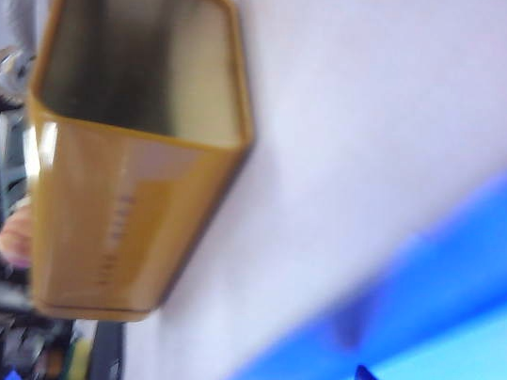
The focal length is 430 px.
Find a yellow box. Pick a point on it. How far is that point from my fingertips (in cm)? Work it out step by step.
Where the fingertips would meet: pixel (184, 372), depth ≈ 9.6 cm
Yellow box: pixel (140, 135), depth ≈ 11.1 cm
Forward = object depth - fingertip depth = 11.1 - 9.6 = 1.5 cm
Right of the fingertips ≈ -1.3 cm
Down from the fingertips ≈ -5.5 cm
Distance = √(forward² + right² + down²) = √(1.5² + (-1.3)² + (-5.5)²) = 5.8 cm
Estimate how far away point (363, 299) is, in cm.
7.4
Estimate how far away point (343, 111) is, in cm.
8.1
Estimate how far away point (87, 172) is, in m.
0.119
